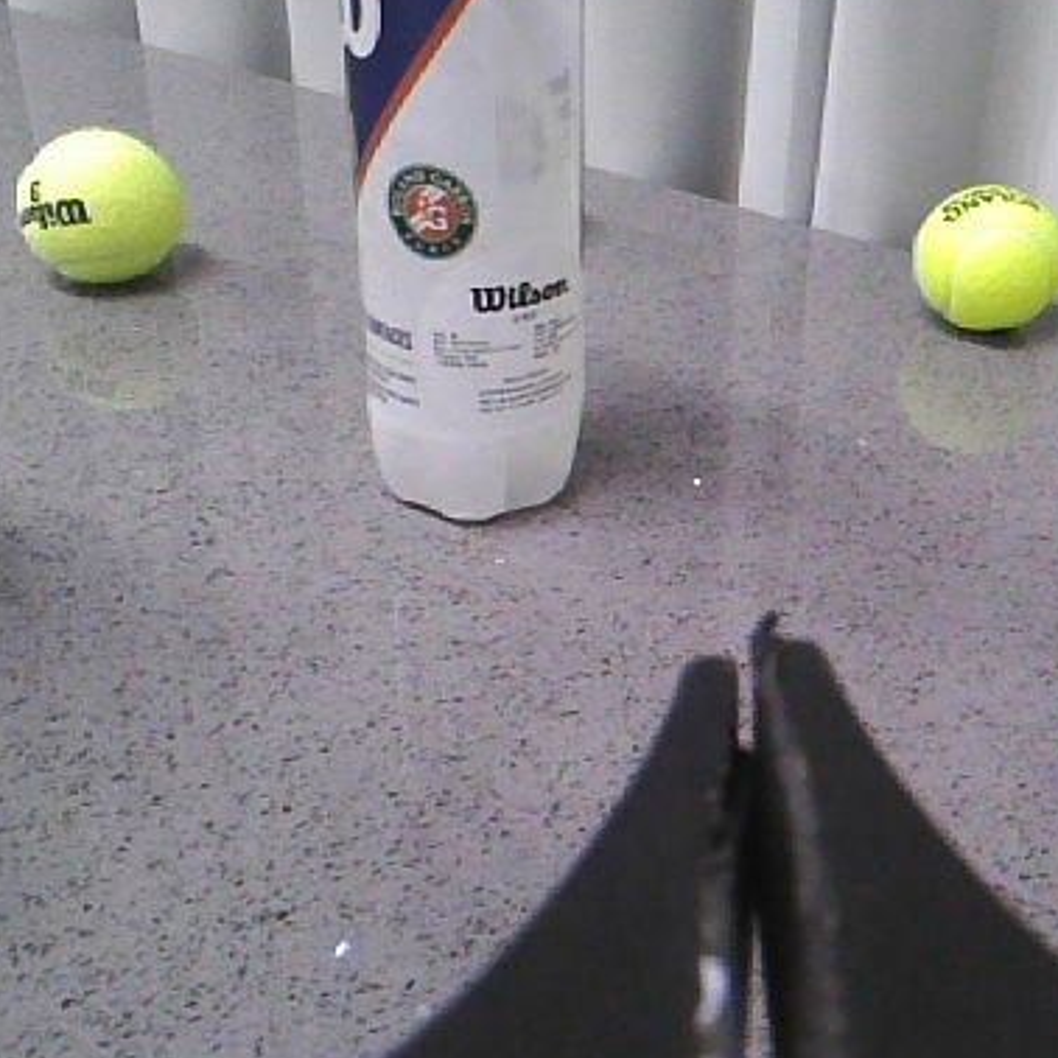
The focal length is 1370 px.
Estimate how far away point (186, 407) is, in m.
0.52
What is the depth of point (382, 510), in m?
0.47
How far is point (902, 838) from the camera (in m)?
0.08
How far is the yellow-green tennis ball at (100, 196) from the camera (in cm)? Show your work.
Real span ≈ 6.5 cm
Endpoints: (100, 130), (100, 281)
Apparent span = 281 − 130 = 151 px
Depth = focal length × real span / apparent span = 1370 × 6.5 / 151 = 59.0 cm
